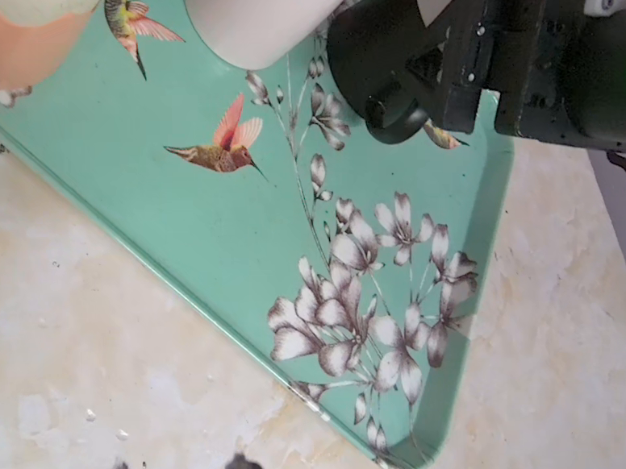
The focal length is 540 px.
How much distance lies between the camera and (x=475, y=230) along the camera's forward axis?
45.8cm

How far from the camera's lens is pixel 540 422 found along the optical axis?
1.556 ft

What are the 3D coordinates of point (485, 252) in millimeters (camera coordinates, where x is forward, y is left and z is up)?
(443, -118, -10)

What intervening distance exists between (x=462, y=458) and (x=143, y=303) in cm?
25.1

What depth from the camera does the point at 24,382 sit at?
0.223 m

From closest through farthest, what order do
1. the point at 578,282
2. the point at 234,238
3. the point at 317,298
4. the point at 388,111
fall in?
the point at 234,238 → the point at 317,298 → the point at 388,111 → the point at 578,282

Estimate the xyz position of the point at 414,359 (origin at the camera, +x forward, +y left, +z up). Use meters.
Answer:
(0.389, -0.060, -0.076)

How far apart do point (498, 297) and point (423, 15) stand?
8.83 inches

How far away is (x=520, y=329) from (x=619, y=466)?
148 mm

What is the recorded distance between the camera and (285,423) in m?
0.316

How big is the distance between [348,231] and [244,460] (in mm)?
149

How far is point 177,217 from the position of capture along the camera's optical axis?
0.940 ft

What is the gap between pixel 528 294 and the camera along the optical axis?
502mm

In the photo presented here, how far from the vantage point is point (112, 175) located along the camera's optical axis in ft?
0.869

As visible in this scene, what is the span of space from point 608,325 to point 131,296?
1.534ft

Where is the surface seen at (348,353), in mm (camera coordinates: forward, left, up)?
(351, -17, -67)

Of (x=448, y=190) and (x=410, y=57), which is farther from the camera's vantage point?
(x=448, y=190)

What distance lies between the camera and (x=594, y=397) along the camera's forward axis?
533 mm

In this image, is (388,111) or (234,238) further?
(388,111)

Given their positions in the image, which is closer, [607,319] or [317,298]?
[317,298]

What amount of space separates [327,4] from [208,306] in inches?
6.52

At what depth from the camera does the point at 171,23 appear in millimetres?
306

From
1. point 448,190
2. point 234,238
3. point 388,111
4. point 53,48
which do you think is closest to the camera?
point 53,48
